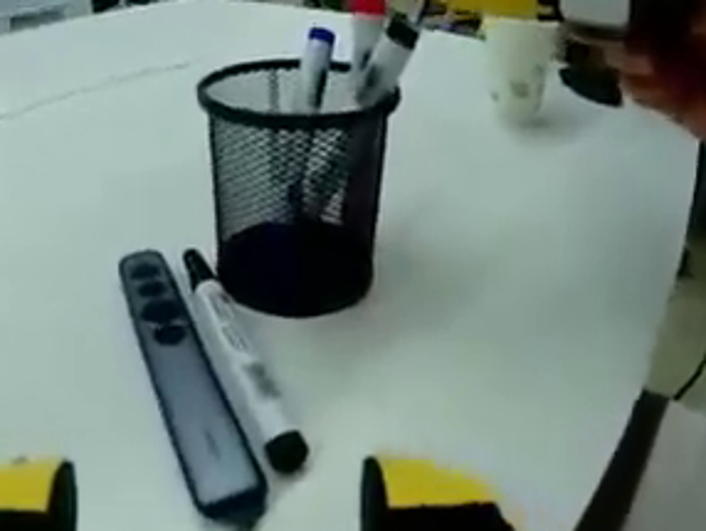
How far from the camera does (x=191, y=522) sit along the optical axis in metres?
0.151

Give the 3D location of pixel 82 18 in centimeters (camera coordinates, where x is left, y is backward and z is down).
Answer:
(58.4, -94.8, -55.6)

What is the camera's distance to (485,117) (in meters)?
0.478

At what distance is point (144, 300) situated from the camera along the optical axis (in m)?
0.216

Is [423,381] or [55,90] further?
[55,90]

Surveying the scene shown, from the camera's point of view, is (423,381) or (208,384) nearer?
(208,384)

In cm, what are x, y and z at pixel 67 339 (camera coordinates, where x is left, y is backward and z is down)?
(12.7, -20.8, 3.7)

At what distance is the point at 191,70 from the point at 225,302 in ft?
1.471

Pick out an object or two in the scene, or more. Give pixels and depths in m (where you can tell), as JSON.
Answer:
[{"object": "black mesh pen holder", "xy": [294, 183]}, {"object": "whiteboard marker", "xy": [250, 356], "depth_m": 0.198}, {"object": "paper cup", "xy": [519, 67], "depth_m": 0.430}, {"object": "black laser pointer", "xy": [183, 381], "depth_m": 0.184}]

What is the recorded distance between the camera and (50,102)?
0.470 meters

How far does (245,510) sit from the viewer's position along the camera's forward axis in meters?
0.155

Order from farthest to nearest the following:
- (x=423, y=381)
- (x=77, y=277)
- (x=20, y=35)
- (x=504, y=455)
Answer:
(x=20, y=35) → (x=77, y=277) → (x=423, y=381) → (x=504, y=455)

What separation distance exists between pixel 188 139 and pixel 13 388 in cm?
26.9

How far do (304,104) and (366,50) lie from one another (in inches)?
1.87

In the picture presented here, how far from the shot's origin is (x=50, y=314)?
21.9 centimetres

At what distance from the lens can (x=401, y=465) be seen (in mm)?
108

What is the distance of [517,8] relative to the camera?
0.661 feet

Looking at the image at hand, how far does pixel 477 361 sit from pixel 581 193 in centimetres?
20.3
